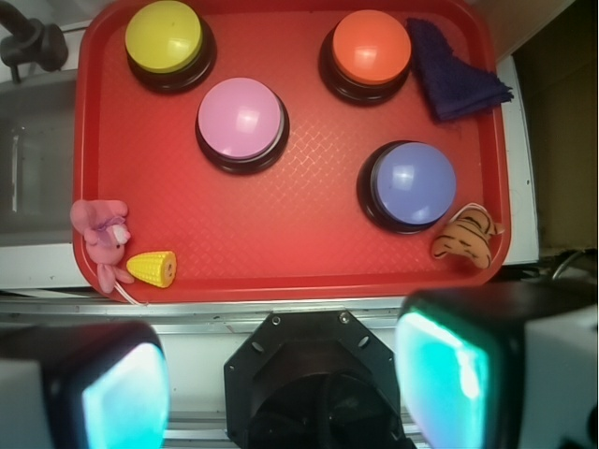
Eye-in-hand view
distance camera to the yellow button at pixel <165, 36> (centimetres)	26.8
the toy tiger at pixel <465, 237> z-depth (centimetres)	26.6
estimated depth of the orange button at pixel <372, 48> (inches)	10.5
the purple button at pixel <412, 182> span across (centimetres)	7.5
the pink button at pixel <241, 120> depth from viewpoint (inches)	10.4
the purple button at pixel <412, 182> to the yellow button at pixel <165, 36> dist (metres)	0.257
